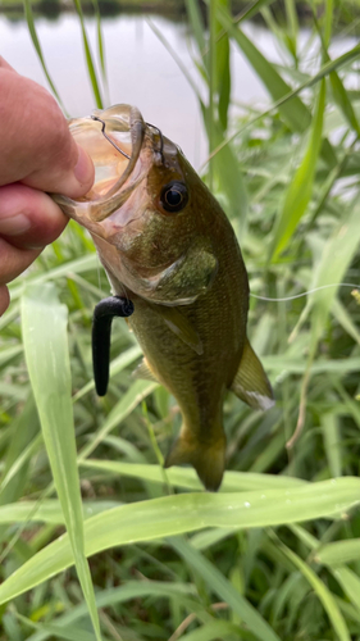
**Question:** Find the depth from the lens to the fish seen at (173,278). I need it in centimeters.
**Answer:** Its depth is about 21.1 centimeters.

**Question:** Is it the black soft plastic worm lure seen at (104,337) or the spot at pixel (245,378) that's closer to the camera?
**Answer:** It's the black soft plastic worm lure seen at (104,337).

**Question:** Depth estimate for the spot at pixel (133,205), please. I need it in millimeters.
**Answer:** About 195 millimeters from the camera.

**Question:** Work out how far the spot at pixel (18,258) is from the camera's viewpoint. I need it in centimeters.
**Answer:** I'd say 19.4 centimeters.

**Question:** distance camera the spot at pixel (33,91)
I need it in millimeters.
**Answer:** Estimated at 160 millimeters.

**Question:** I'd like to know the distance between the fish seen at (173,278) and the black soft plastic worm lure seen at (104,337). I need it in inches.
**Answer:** About 1.3 inches apart.

